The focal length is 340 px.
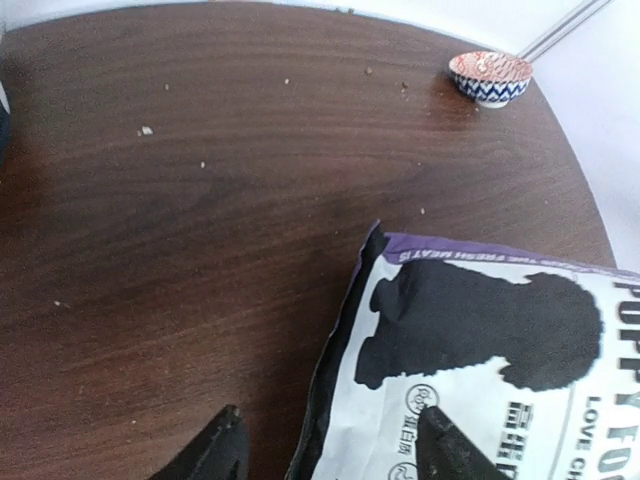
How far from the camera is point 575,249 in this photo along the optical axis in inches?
17.40

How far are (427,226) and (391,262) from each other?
125mm

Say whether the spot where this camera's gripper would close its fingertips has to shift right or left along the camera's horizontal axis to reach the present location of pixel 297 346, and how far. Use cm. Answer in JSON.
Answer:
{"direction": "left", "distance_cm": 2.3}

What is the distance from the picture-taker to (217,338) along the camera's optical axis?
20.7 centimetres

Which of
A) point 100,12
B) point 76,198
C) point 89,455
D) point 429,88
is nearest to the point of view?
point 89,455

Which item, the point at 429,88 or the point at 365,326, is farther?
the point at 429,88

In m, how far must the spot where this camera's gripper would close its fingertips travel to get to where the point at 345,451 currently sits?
0.08

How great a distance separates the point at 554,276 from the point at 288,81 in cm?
27.4

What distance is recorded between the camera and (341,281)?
255 millimetres

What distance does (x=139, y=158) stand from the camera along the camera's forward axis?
0.706 ft

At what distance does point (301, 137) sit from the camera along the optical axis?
0.28m

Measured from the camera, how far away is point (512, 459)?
0.13 m

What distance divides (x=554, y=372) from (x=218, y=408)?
198mm

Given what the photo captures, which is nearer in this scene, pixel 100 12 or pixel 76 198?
pixel 76 198

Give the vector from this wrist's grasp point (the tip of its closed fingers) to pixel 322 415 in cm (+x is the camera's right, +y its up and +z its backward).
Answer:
(-0.5, -3.5, -7.1)

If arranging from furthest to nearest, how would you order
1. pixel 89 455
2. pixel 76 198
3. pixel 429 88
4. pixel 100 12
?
pixel 429 88 → pixel 100 12 → pixel 76 198 → pixel 89 455

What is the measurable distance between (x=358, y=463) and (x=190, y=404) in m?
0.11

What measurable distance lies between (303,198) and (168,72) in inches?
6.55

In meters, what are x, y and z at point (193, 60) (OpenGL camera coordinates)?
(-0.123, 0.172, -0.256)

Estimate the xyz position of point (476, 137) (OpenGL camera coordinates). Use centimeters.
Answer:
(19.1, 14.6, -39.3)

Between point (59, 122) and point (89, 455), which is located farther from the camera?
point (59, 122)

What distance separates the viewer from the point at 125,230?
19.9 cm

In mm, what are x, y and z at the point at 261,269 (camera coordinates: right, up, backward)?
(-47, -14, -232)

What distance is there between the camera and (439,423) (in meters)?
0.08

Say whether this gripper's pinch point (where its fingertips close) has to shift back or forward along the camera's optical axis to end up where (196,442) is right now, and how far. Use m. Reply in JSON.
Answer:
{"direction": "back", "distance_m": 0.024}

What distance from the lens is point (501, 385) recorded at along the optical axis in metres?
0.14

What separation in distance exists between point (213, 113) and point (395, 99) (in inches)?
7.96
